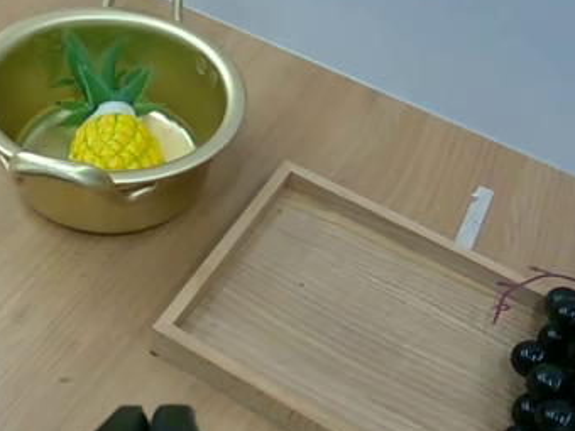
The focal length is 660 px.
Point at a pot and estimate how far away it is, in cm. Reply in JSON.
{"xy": [10, 81], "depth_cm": 41.9}
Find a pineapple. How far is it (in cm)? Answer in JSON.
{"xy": [112, 139], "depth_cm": 38.4}
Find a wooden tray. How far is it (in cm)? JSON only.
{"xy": [330, 313], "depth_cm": 38.6}
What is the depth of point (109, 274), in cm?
39.3
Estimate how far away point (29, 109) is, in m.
0.444
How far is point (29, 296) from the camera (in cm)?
37.7
